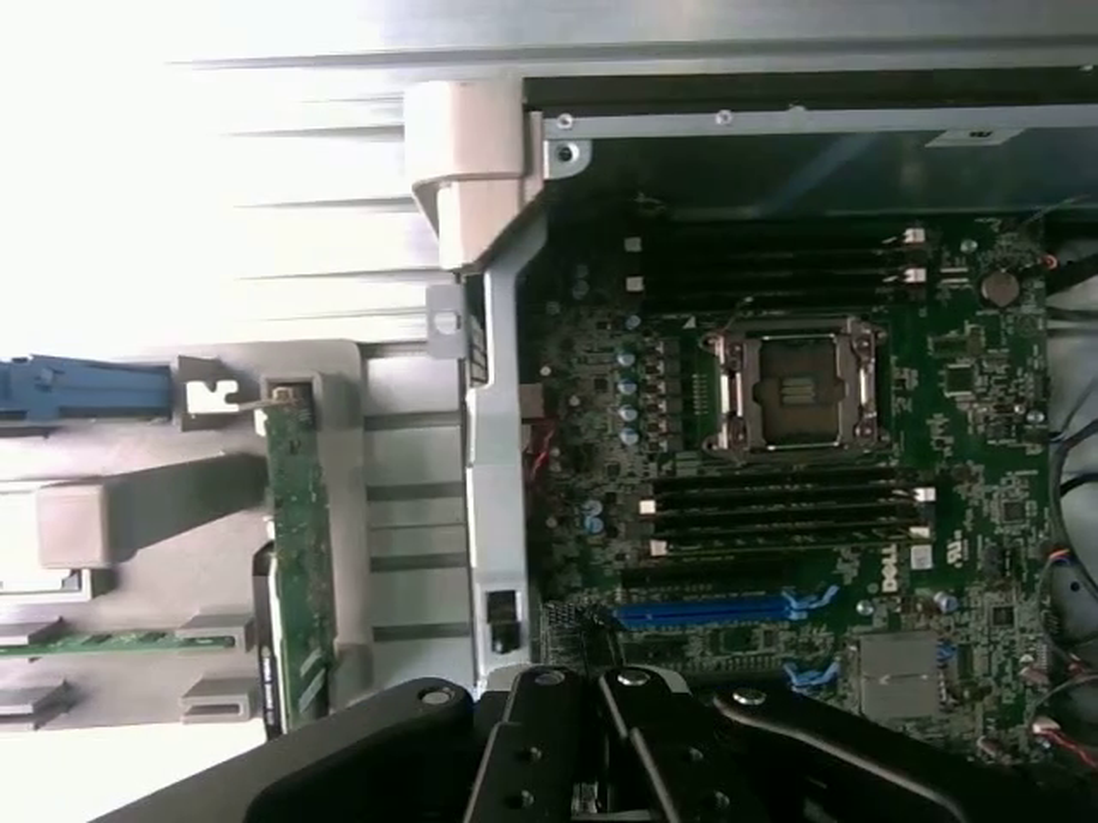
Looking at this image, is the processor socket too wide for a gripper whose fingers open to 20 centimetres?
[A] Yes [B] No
[B]
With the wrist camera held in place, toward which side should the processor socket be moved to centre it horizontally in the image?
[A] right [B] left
[B]
